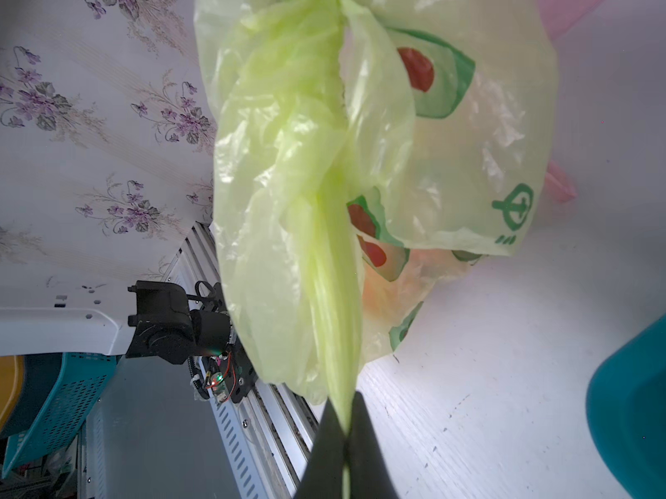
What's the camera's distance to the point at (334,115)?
Roughly 7.6 cm.
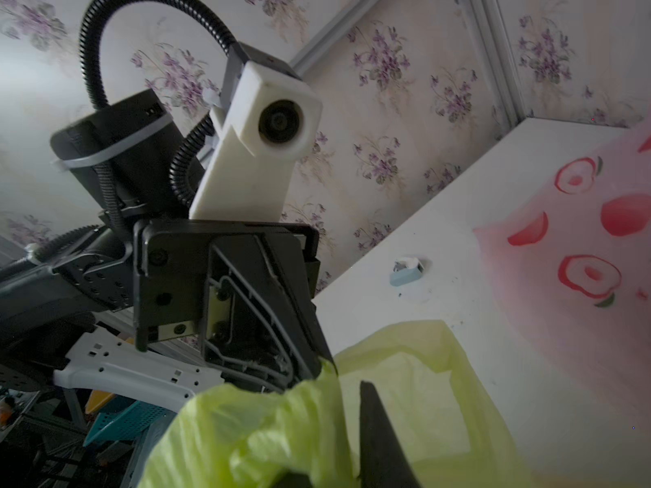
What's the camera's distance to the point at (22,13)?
Roughly 44.8 cm.
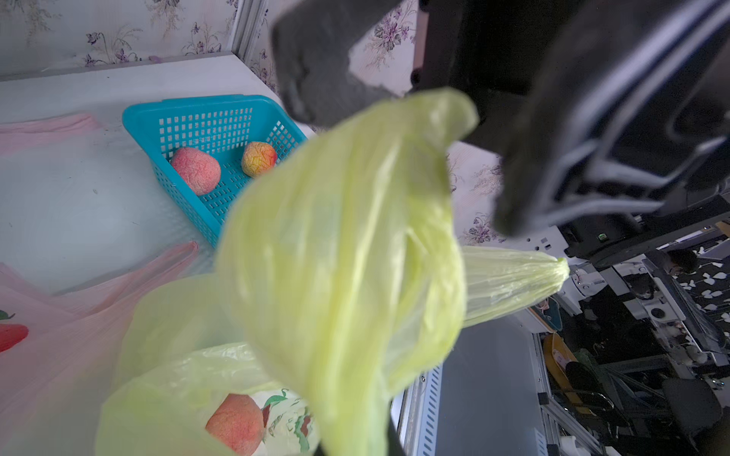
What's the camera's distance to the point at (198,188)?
Roughly 39.7 cm.
